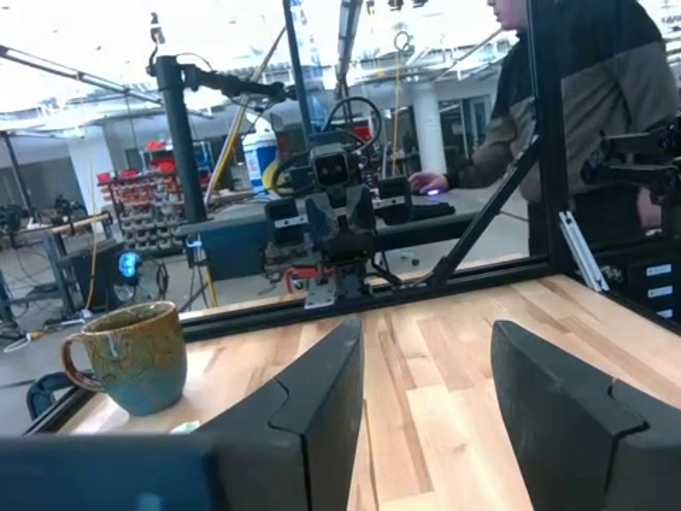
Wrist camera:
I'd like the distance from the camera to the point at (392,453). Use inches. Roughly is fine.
roughly 16 inches
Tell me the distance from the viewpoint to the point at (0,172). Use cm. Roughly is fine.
roughly 437 centimetres
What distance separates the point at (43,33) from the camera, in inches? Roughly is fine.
roughly 163 inches
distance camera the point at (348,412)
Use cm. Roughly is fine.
roughly 8 centimetres
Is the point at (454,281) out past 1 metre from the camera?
no
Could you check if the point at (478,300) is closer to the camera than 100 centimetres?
yes
